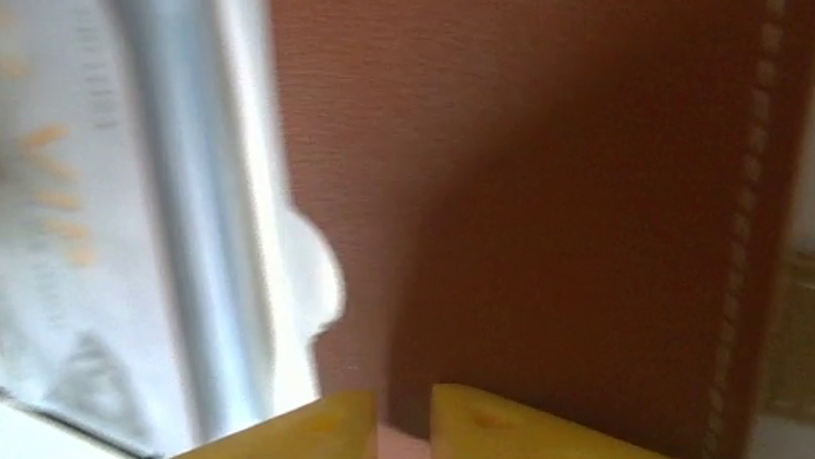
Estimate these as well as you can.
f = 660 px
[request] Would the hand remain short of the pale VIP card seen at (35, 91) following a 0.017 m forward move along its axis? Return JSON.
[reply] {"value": true}
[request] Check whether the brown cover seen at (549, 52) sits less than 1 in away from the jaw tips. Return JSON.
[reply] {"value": false}
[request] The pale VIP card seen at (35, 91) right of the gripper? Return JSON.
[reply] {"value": false}
